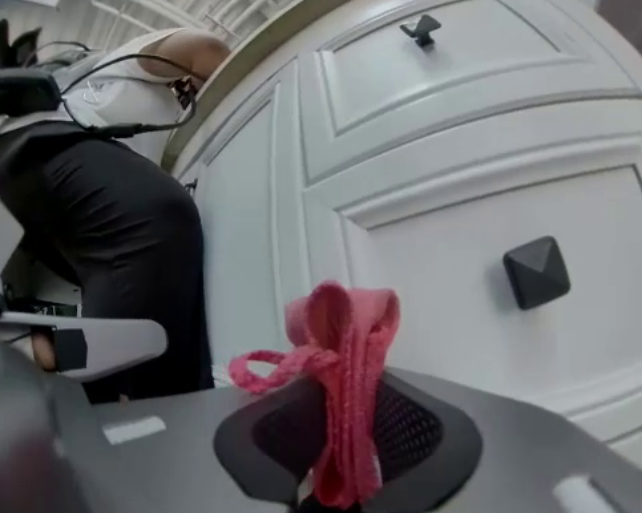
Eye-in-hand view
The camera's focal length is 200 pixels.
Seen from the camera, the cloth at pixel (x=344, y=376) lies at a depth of 78 mm.
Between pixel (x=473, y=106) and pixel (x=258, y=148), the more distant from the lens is pixel (x=258, y=148).
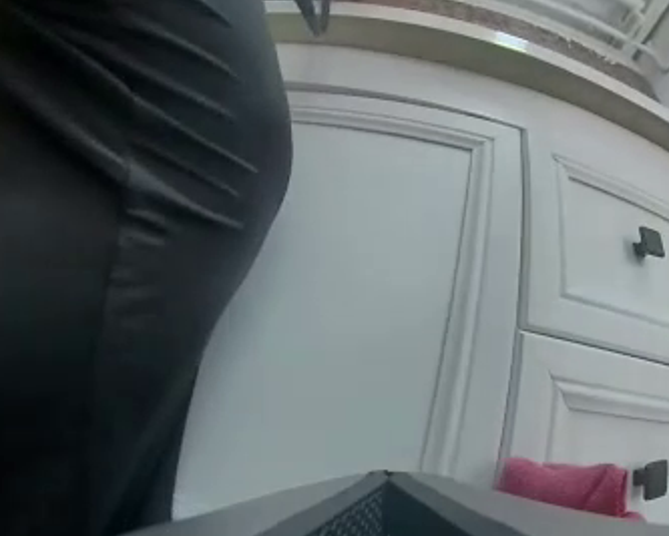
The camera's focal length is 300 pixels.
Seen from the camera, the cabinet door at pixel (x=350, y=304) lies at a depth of 218 mm.
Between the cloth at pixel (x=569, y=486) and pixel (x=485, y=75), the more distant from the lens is pixel (x=485, y=75).
